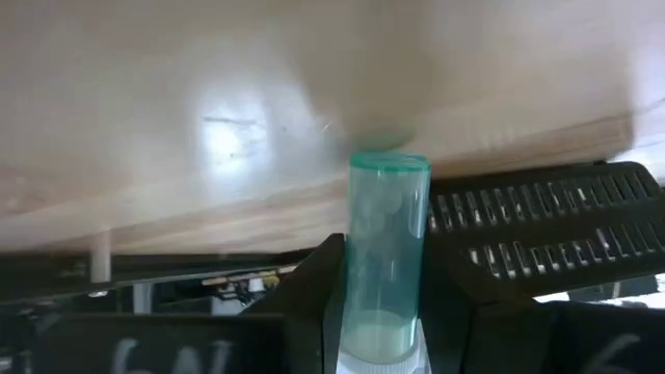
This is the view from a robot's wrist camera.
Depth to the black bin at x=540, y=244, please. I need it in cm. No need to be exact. It's 14 centimetres away.
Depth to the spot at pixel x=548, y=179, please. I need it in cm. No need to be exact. It's 16 centimetres away.
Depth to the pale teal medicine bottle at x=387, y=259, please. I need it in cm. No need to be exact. It's 8 centimetres away.
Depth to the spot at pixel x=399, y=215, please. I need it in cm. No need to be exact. It's 8 centimetres away.
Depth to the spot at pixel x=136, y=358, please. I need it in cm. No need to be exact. It's 4 centimetres away.
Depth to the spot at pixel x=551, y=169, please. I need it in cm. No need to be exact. It's 16 centimetres away.
